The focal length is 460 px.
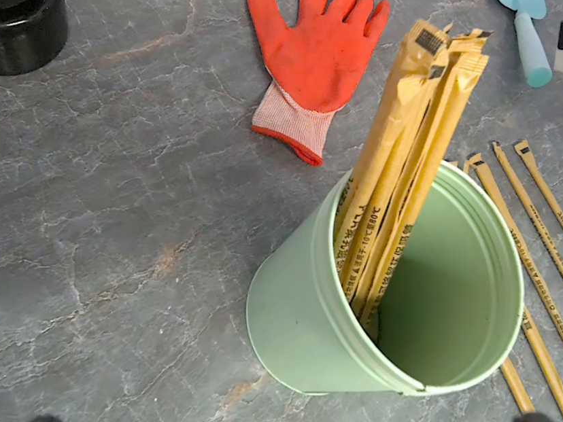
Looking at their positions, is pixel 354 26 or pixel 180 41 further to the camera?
pixel 354 26

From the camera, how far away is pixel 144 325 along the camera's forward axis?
0.316 metres

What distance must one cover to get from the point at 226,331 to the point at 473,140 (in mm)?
310

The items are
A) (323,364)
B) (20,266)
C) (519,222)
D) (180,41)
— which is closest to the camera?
(323,364)

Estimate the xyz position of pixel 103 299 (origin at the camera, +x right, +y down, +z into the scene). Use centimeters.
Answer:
(-12.1, 5.5, 31.3)

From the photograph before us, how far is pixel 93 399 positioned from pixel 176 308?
0.072 m

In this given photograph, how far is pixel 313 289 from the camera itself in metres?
0.212

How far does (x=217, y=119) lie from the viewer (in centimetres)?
38.4

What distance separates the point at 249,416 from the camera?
318 mm

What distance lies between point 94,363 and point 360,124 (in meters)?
0.288

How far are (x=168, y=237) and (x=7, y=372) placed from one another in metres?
0.124

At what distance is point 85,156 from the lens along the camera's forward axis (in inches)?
13.44

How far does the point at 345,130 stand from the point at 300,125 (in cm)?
5.1

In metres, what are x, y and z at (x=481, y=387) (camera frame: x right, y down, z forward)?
(0.160, 0.131, 0.377)

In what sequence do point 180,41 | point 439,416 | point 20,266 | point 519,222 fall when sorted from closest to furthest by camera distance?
point 20,266 → point 439,416 → point 180,41 → point 519,222

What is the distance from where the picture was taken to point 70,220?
32.3 centimetres

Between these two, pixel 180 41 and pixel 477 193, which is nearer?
pixel 477 193

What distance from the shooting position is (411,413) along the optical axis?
352 millimetres

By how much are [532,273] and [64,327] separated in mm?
396

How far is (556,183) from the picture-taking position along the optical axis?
1.576ft

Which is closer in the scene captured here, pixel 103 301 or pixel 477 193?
pixel 477 193

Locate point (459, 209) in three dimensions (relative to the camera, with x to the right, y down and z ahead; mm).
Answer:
(97, -1, 250)

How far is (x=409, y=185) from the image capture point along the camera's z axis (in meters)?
0.214
